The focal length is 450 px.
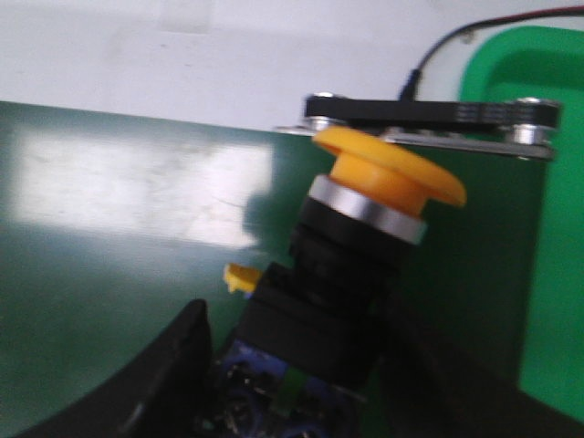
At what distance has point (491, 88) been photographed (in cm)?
26.4

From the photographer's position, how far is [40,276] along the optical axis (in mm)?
196

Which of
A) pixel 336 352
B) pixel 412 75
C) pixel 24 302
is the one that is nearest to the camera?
pixel 336 352

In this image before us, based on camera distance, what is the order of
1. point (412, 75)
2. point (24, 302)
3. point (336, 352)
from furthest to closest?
point (412, 75) → point (24, 302) → point (336, 352)

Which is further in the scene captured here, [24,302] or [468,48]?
[468,48]

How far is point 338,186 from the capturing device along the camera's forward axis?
0.10 metres

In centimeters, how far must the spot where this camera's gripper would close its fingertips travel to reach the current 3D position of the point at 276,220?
8.7

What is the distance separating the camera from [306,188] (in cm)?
20.1

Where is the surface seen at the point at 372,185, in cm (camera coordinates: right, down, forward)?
(1.8, -0.6, 10.4)

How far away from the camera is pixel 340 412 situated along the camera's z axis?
99 millimetres

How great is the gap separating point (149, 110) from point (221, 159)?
9.1 centimetres

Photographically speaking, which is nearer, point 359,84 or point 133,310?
point 133,310

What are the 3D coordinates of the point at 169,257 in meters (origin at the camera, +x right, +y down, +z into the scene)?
(-0.056, 0.021, 0.197)

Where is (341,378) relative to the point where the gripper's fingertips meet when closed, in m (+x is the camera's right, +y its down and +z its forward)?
(0.009, 0.005, -0.019)

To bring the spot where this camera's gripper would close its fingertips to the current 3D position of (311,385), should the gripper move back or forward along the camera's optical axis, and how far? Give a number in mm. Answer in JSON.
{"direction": "back", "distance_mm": 19}

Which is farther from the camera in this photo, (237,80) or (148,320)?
(237,80)

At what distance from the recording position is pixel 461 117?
135 mm

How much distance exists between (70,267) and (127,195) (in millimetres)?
39

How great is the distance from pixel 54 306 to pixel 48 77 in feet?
0.47

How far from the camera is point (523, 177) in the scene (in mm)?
201

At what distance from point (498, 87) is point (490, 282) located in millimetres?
130

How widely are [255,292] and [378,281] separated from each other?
0.03 metres

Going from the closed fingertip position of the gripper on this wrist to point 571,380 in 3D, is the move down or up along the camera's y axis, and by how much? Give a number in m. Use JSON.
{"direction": "down", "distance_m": 0.063}

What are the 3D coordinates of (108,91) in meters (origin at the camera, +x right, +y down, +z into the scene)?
(-0.110, -0.069, 0.264)

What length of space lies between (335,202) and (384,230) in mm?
13

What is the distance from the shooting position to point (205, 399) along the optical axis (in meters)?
0.10

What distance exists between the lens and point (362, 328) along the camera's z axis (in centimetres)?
10.3
